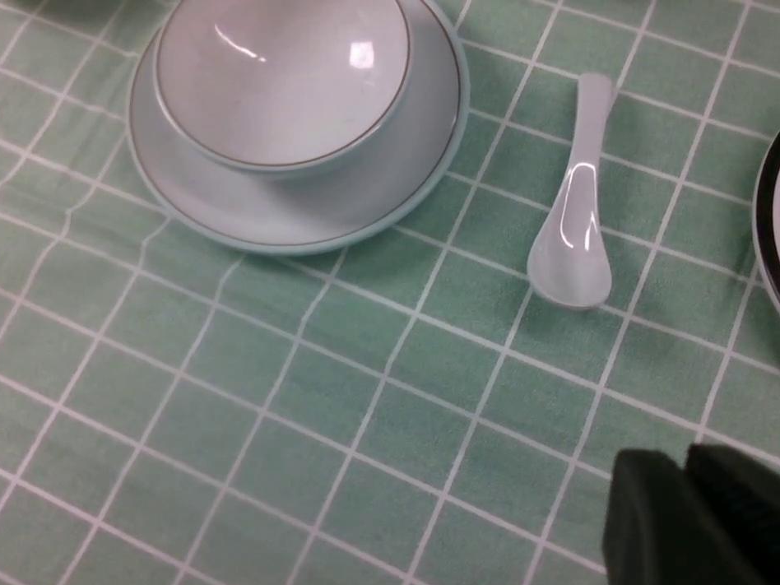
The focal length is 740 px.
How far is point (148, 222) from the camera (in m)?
0.400
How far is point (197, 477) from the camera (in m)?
0.357
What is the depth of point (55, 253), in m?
0.399
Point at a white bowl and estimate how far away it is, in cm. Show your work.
Pixel: (281, 72)
Edge pixels: (156, 86), (404, 86)
Apparent size = 404 - 156 = 248 px
Physical size ~ 12.3 cm
Depth = focal length * physical size / apparent size = 740 * 12.3 / 248 = 36.7 cm
